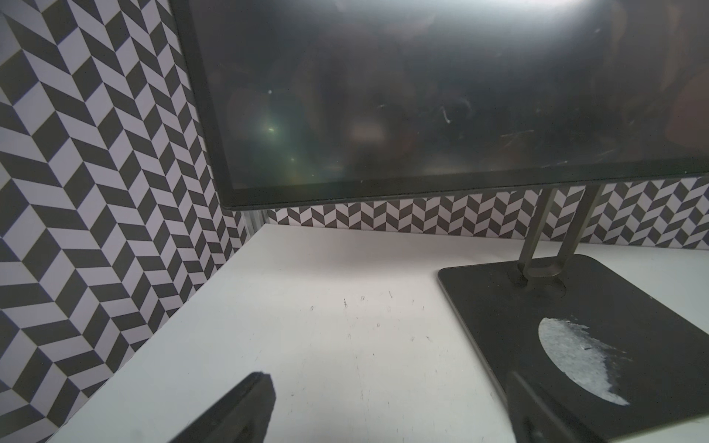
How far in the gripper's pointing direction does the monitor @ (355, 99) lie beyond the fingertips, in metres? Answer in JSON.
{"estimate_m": 0.061}
